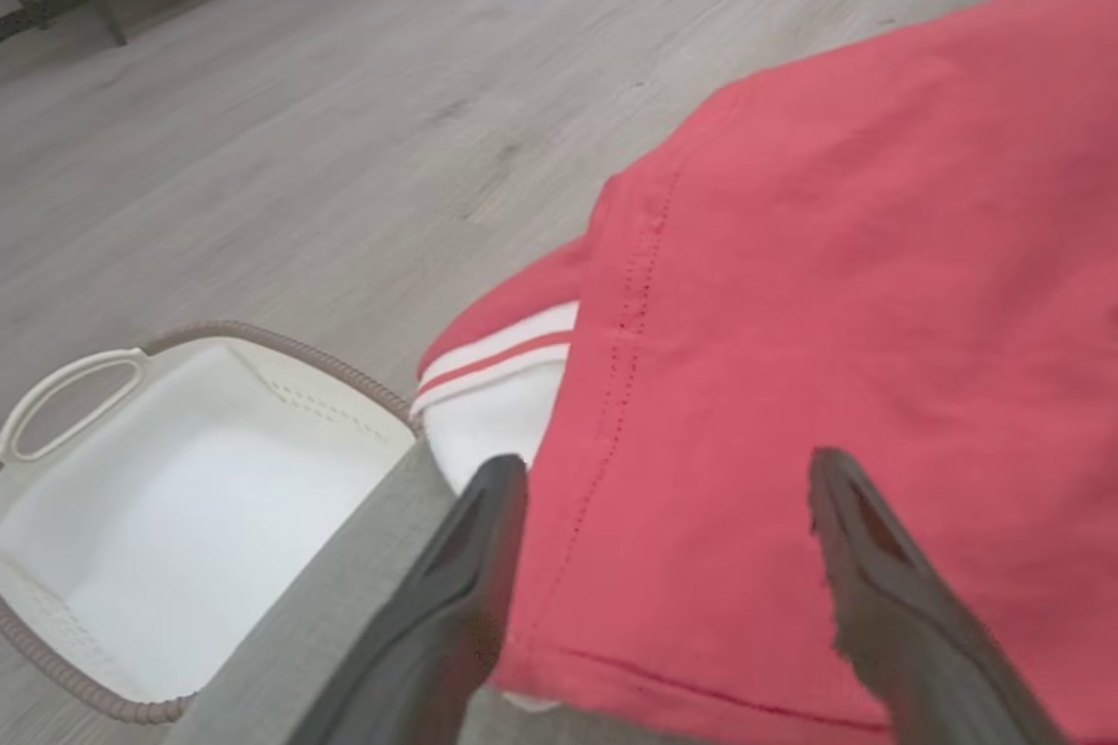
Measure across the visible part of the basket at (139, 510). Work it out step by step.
Actual span ≈ 24.8 cm
Edges: (20, 650), (286, 340)
Apparent span = sqrt((286 - 20)^2 + (650 - 340)^2) = 408 px
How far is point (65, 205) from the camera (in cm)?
100.2
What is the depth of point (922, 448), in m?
0.14
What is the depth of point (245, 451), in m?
0.54
